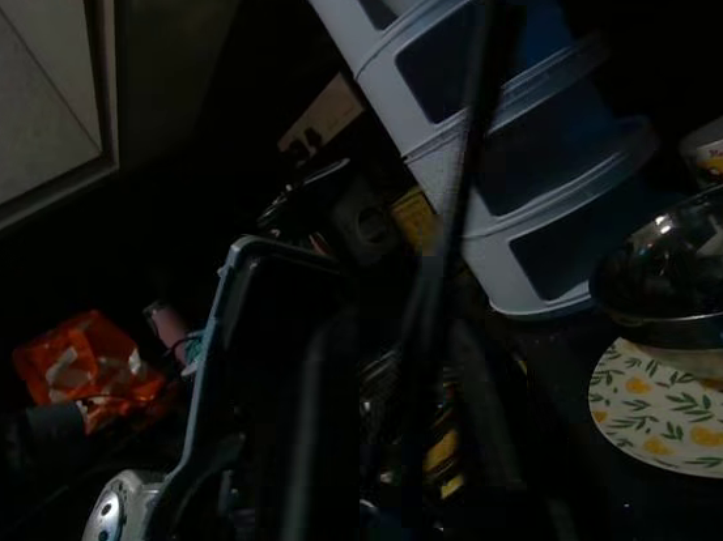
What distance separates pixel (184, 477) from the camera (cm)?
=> ~16.9 cm
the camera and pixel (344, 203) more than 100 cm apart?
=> no
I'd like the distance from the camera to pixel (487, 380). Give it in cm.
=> ~9.1 cm
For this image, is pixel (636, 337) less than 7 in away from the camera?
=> no
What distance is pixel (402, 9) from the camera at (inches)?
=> ~19.0 in
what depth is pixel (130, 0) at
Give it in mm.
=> ~713 mm
